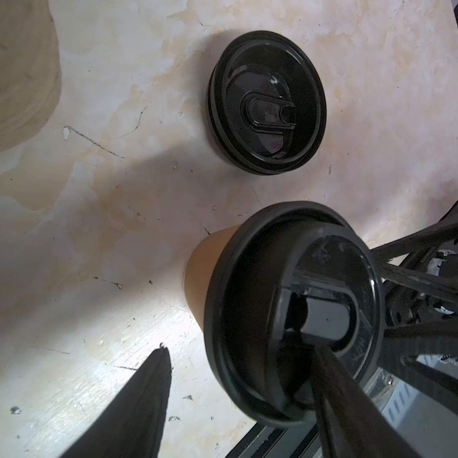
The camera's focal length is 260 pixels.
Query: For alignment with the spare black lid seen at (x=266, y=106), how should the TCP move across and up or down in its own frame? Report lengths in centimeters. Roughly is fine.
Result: right 2, up 7
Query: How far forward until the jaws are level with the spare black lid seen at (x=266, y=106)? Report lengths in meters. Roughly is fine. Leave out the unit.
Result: 0.15
